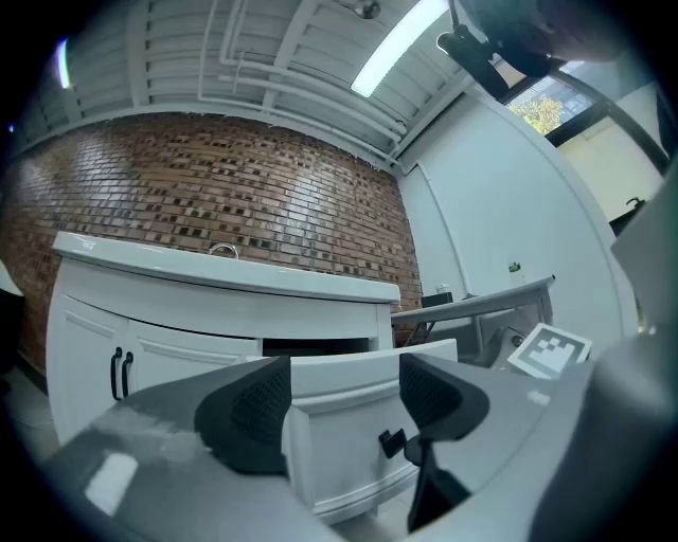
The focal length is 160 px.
How far is the spot at pixel column 336, row 196 located from the brick wall @ column 212, row 200?

85.0 cm

How much depth separates the brick wall @ column 212, row 200 from the spot at pixel column 448, row 254?

40.1 cm

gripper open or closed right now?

The gripper is open, with a clear gap between its fingers.

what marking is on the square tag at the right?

grey and white blocky squares

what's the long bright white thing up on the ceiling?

It's a ceiling light.

